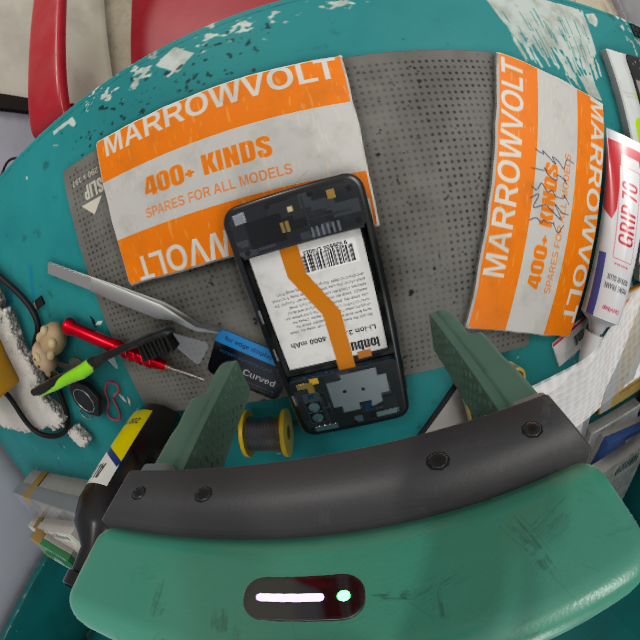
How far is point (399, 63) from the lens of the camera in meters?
0.128

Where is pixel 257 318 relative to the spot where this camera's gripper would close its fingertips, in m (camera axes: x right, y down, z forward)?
(-0.042, -0.018, 0.020)

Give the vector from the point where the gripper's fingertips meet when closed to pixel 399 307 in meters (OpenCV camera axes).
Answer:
(0.040, -0.024, 0.029)

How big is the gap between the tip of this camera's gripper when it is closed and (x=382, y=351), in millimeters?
42

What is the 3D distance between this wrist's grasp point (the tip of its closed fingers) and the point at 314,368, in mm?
43

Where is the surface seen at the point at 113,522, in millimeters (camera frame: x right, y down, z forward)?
(-50, 49, 53)

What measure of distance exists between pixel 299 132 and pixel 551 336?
0.215 metres

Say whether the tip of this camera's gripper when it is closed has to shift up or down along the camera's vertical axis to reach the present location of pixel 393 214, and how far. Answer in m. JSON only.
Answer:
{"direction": "up", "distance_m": 0.074}

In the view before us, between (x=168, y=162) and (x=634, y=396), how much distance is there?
1.510ft

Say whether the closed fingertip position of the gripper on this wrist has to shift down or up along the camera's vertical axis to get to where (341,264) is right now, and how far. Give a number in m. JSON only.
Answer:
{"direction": "up", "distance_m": 0.046}

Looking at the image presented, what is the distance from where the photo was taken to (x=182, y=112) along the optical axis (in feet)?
0.442

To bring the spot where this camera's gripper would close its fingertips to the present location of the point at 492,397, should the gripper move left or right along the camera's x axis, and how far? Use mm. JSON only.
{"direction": "right", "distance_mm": 43}

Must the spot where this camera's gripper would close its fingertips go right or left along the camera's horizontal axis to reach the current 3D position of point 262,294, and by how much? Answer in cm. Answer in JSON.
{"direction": "left", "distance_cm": 3.8}

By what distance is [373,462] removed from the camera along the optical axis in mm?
58

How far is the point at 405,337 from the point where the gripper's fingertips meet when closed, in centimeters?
5.8

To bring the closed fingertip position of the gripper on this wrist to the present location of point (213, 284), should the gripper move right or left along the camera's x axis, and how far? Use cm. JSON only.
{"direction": "left", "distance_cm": 7.0}

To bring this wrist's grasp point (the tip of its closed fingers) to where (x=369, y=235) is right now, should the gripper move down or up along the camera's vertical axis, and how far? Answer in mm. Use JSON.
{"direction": "up", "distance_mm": 60}

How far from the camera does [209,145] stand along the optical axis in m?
0.143

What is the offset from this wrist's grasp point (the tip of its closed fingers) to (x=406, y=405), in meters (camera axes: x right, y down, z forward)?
(0.049, 0.039, 0.043)

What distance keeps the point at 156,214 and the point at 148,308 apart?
6.0 cm
